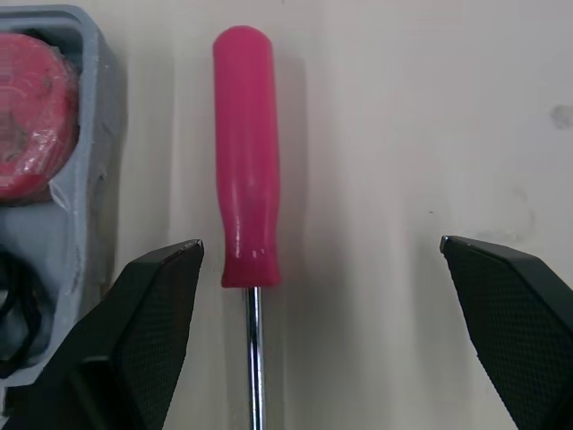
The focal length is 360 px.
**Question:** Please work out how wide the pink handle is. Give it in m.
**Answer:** The real-world width of the pink handle is close to 0.019 metres.

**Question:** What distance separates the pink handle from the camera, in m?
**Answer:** From the look of it, the pink handle is 0.114 metres from the camera.

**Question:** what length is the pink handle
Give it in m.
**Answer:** The true length of the pink handle, not its pixel size, is 0.086 metres.

